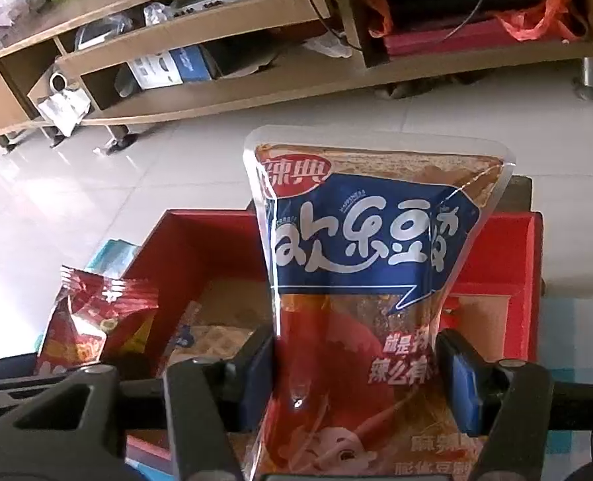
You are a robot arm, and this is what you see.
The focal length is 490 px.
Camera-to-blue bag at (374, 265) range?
5.0 inches
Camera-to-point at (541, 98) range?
31.3 inches
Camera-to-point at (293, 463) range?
4.9 inches
